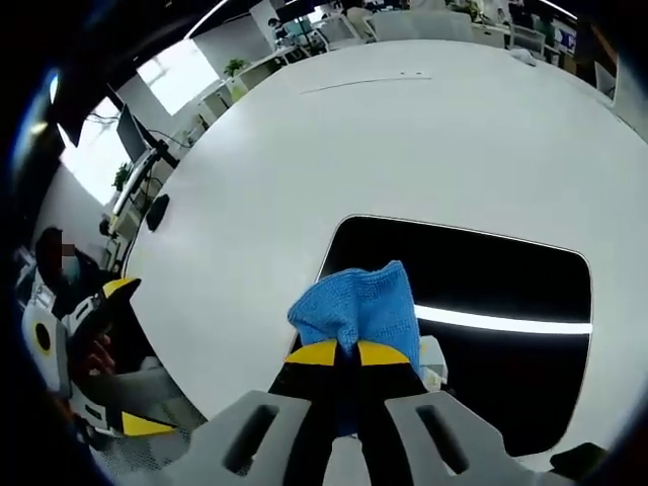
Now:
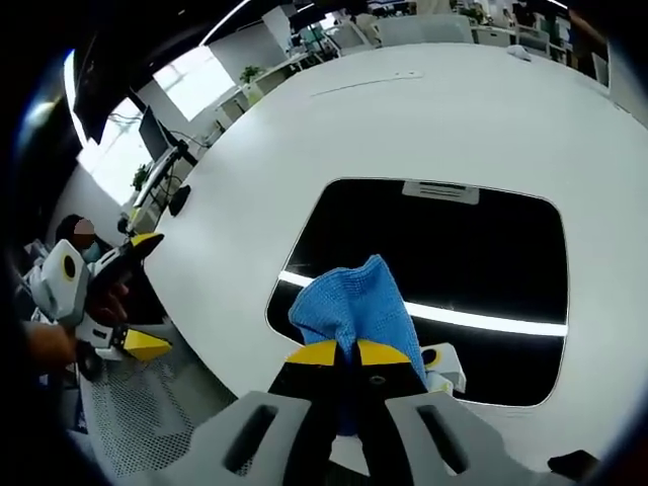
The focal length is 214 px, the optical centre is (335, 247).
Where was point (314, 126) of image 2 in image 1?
[309, 131]
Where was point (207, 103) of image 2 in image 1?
[189, 98]
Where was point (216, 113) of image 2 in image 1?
[198, 108]
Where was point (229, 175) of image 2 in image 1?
[210, 187]
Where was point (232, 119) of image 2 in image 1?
[215, 115]
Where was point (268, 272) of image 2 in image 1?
[270, 330]
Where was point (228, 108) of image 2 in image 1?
[211, 102]
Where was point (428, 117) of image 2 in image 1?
[448, 132]
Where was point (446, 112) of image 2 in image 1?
[465, 127]
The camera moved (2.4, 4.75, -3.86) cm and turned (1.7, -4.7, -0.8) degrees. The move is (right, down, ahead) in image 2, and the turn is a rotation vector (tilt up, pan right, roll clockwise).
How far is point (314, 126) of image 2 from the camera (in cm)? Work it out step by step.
In image 1: (309, 131)
Lens distortion: too large to triangulate
Depth by eye ≈ 33.0 cm
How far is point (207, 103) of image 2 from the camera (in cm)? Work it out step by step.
In image 1: (189, 98)
Lens distortion: too large to triangulate
Depth by eye ≈ 304.7 cm
